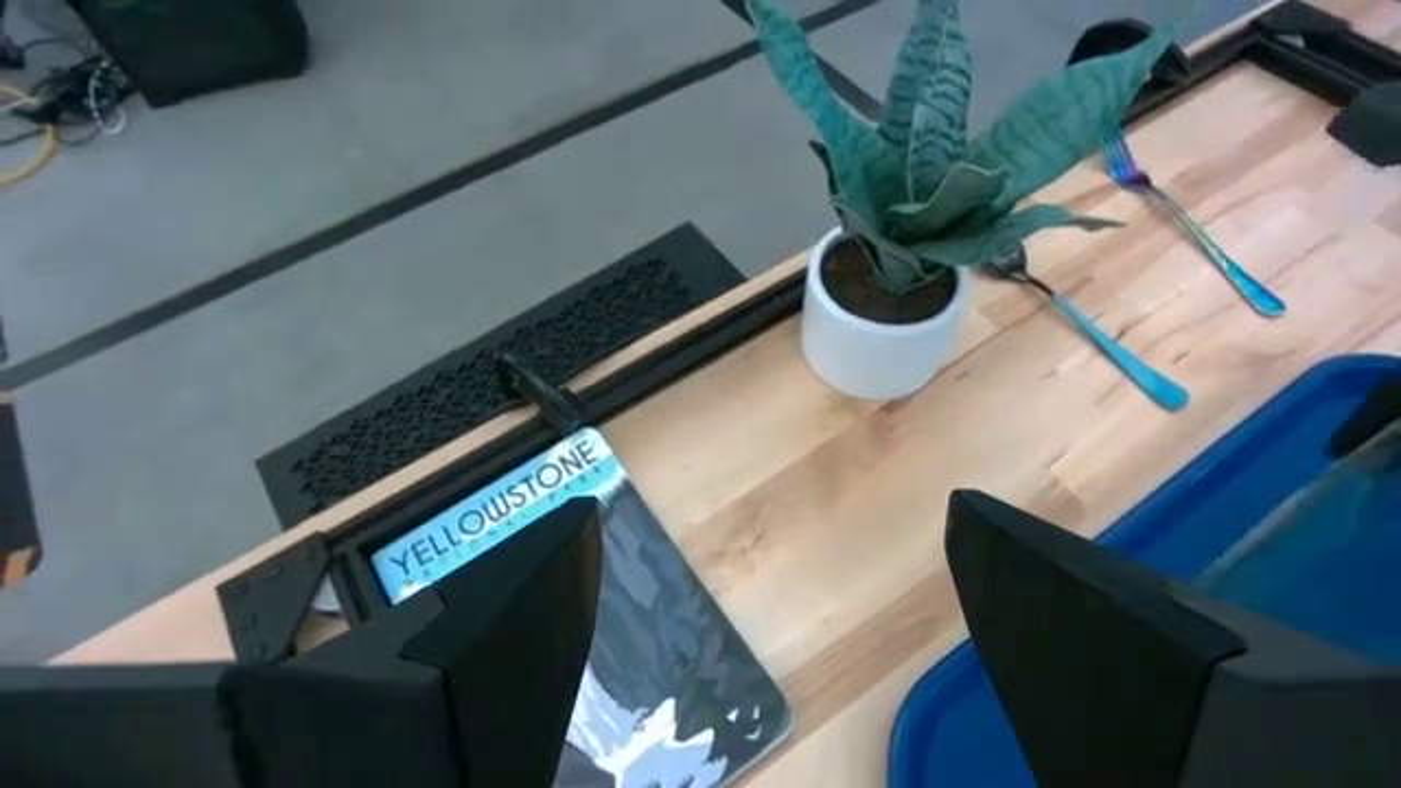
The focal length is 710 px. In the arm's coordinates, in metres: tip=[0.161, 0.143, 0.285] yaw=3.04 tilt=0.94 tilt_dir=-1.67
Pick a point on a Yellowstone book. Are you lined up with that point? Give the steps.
Yellowstone book: at (662, 613)
Going straight down, the gripper lands at: (736, 770)
Error right in the image ≈ -0.040 m
Error up in the image ≈ 0.077 m
Image right, in the arm's axes = (cos(yaw), sin(yaw)) = (cos(3.04), sin(3.04)) = (-0.995, 0.101)
Image up, in the arm's axes = (-sin(yaw), cos(yaw)) = (-0.101, -0.995)
Move = error right × image right + error up × image up = -0.040 × (-0.995, 0.101) + 0.077 × (-0.101, -0.995) = (0.032, -0.081) m
Target = tip + move = (0.161, 0.143) + (0.032, -0.081) = (0.193, 0.062) m
Distance to move = √(0.032² + (-0.081)²) = 0.087 m
Lined up (within 0.02 m)? 0.087 ≥ 0.02, so no
